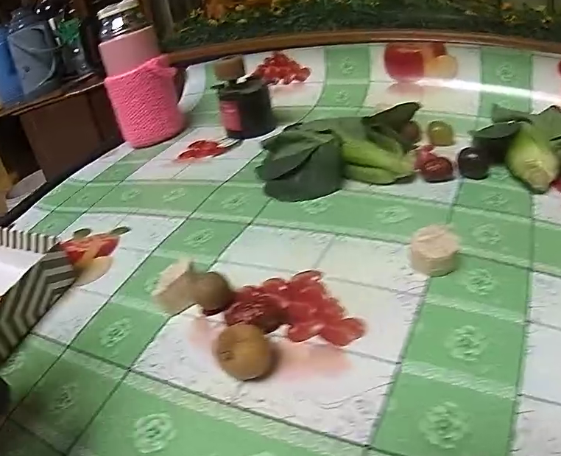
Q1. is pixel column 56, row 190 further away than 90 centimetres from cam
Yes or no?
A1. No

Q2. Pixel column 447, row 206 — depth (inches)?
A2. 12.4

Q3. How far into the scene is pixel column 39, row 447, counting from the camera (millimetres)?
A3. 193

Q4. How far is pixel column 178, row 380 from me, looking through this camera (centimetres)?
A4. 21.9

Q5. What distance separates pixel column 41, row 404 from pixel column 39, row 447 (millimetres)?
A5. 32

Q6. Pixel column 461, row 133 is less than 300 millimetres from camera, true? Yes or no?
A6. No

